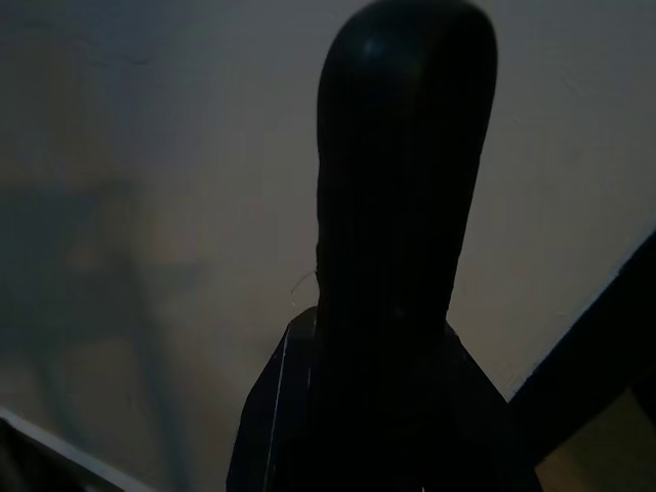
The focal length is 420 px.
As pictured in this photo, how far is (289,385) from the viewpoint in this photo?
0.071 meters

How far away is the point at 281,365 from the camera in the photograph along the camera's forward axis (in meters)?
0.074

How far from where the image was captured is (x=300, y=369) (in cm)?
7.3

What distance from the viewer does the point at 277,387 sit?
71mm

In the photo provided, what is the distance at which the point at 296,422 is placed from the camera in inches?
2.61
